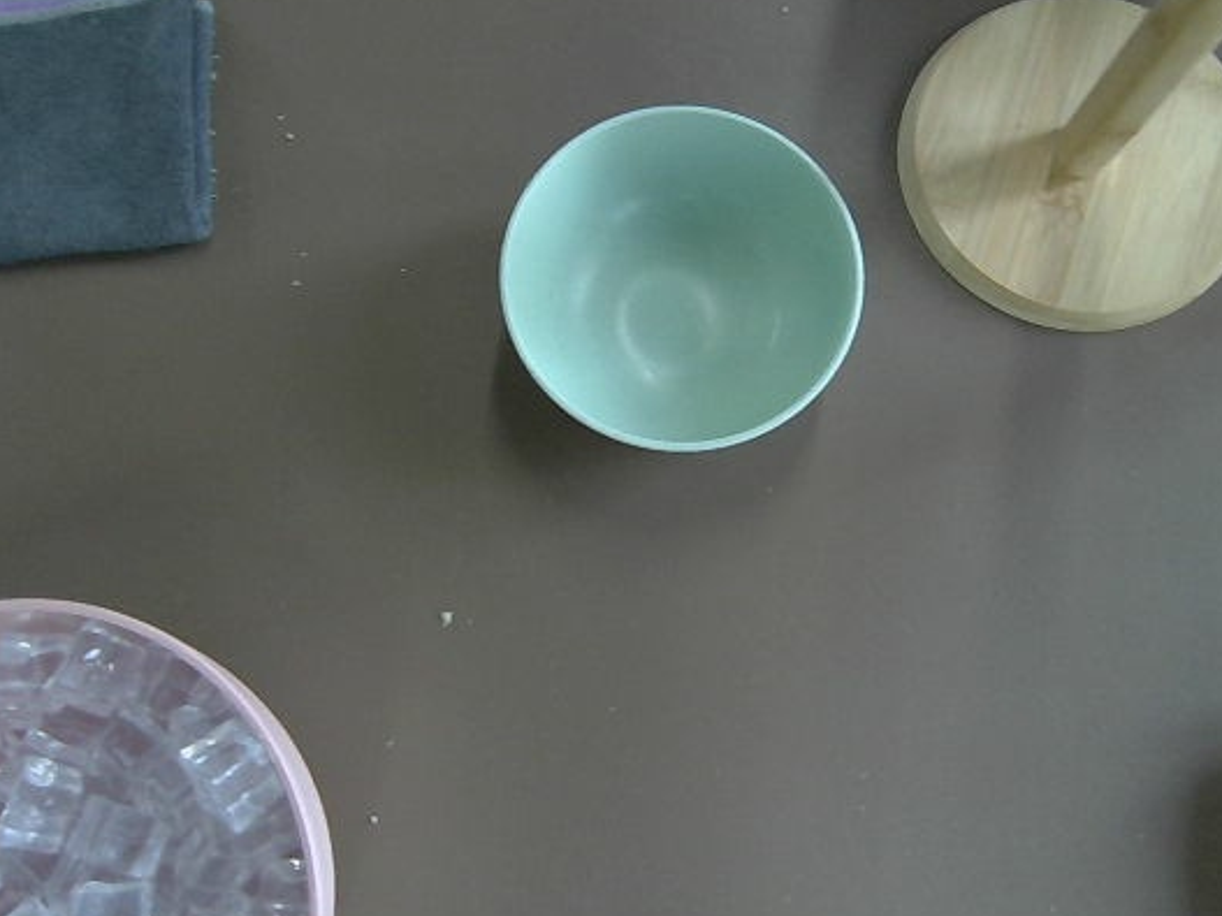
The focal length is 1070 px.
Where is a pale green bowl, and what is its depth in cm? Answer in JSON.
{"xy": [680, 272], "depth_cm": 44.7}
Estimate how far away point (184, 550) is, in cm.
43.8
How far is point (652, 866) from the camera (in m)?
0.41
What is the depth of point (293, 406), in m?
0.45
